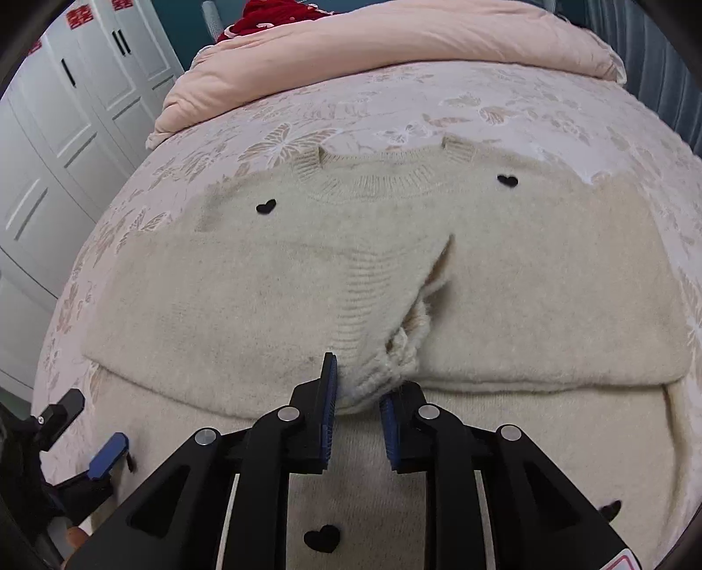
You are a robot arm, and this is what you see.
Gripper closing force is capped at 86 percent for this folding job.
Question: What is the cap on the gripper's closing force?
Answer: The gripper's closing force is capped at 86 percent.

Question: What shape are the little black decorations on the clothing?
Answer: Hearts

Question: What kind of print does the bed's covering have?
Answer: Butterflies and floral or leafy motifs

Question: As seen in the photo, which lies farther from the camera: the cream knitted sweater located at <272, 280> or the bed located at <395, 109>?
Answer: The bed

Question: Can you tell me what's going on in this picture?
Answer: A black two-fingered gripper is at a cream knit sweater laid out on a bed, with one sleeve folded across the front and white cabinets off to the left.

